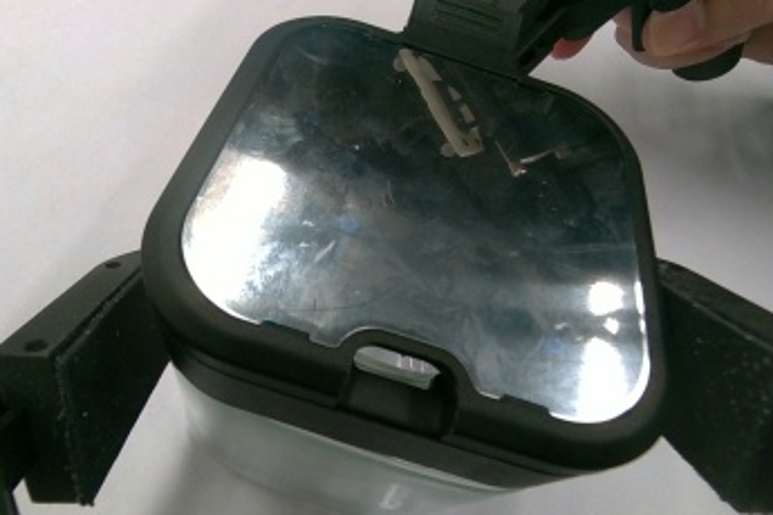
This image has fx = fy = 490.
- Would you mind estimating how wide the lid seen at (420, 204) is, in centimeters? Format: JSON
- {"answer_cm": 6.7}
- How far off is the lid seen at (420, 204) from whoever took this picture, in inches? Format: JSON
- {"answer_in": 2.9}
